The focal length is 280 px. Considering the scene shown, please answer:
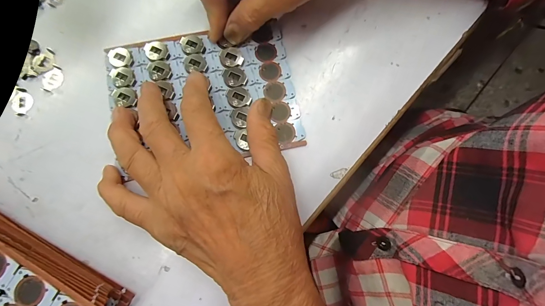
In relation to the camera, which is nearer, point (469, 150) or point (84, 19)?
point (469, 150)

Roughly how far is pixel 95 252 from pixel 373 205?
237mm

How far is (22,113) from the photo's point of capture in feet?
0.747

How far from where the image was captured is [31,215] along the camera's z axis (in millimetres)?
211

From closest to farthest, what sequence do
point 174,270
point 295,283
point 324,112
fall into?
1. point 295,283
2. point 174,270
3. point 324,112

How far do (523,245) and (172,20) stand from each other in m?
0.322

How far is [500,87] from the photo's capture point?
41.35 inches

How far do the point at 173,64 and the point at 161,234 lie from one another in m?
0.140

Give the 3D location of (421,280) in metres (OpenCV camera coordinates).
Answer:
(0.114, 0.097, 0.214)

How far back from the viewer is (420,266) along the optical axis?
0.217 meters

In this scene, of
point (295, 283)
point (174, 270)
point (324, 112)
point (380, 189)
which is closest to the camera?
point (295, 283)

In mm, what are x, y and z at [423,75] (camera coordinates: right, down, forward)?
(128, -66, 239)

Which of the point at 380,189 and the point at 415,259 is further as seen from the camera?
the point at 380,189

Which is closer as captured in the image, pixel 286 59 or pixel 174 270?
pixel 174 270

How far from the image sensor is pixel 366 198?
0.914 feet

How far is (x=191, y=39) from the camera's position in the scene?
23.7cm

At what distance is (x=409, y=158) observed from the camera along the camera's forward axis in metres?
0.270

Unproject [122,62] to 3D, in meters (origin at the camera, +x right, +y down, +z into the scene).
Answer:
(-0.124, -0.075, 0.233)

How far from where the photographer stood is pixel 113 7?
0.254m

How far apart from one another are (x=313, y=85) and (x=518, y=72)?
124.3 centimetres

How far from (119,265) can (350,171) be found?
18.7 cm

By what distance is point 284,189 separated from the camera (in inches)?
7.19

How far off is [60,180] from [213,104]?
0.438 feet
